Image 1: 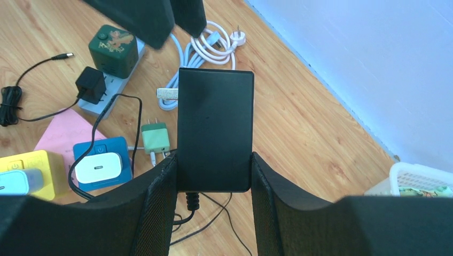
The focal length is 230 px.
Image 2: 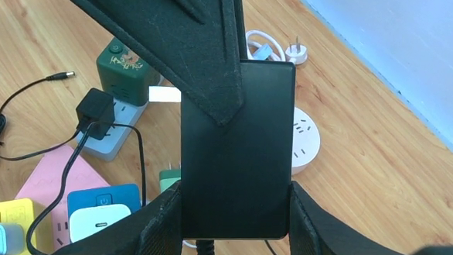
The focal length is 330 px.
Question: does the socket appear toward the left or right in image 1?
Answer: Left.

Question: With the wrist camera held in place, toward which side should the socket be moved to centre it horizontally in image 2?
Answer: Right.

